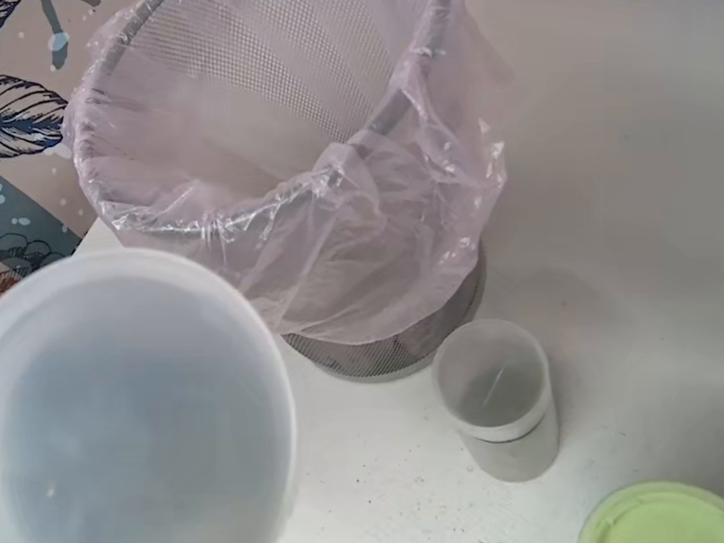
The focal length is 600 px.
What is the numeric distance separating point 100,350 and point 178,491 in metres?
0.022

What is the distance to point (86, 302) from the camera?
81 mm

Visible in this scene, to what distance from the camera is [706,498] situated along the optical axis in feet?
0.983

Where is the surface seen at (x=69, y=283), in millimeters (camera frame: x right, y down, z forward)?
(-42, 2, 81)

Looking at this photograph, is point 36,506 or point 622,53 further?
point 622,53

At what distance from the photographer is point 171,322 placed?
8.5cm

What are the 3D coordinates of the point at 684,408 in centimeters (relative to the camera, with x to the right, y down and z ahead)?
(21.3, 8.9, 45.0)

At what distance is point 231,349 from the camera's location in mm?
87

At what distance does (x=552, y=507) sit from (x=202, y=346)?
16.32 inches

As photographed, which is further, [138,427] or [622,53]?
[622,53]

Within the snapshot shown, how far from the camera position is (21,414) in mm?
77

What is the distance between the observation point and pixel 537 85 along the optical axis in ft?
2.031

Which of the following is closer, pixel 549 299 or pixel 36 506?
pixel 36 506

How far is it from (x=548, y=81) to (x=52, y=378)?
606 mm

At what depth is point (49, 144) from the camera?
745 mm

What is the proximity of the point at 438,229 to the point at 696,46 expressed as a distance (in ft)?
1.252

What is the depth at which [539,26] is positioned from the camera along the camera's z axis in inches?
25.79
